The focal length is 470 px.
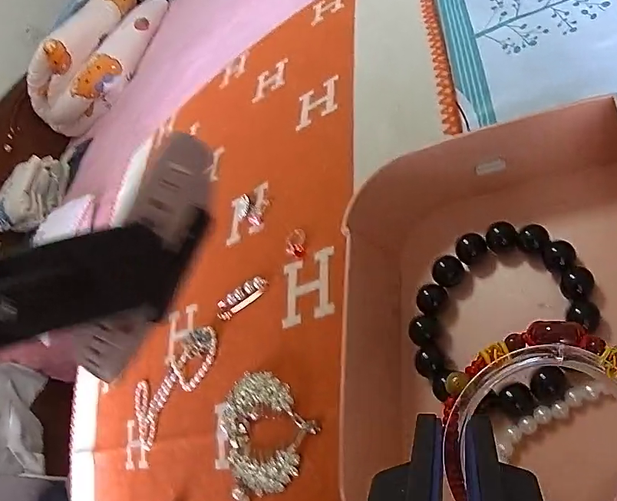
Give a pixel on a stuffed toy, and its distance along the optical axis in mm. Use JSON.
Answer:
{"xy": [82, 58], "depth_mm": 1835}

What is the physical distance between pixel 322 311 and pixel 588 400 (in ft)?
0.54

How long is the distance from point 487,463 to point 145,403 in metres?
0.38

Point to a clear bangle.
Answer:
[552, 361]

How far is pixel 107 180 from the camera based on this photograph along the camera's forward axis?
1.32 meters

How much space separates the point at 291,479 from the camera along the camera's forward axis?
0.820ft

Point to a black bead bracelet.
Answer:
(498,238)

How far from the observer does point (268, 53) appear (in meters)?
0.53

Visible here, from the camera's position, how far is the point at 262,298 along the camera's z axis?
331 mm

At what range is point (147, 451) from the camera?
1.222 ft

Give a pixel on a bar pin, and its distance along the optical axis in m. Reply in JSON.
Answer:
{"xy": [239, 296], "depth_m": 0.351}

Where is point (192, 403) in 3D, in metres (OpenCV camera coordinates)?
(-0.095, 0.113, 0.346)

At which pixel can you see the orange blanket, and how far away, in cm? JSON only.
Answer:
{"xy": [305, 112], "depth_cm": 40.4}

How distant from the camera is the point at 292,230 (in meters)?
0.34

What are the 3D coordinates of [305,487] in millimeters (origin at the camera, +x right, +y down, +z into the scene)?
(-8, 131, 242)

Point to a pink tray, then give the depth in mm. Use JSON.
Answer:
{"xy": [595, 211], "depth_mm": 190}

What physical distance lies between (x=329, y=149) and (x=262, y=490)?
0.24m

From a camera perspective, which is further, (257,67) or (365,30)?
(257,67)

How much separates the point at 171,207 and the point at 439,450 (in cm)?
8.4

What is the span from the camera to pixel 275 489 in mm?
255

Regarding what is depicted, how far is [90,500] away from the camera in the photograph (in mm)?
438

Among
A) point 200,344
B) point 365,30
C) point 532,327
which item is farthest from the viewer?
point 365,30

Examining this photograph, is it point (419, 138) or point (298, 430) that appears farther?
point (419, 138)
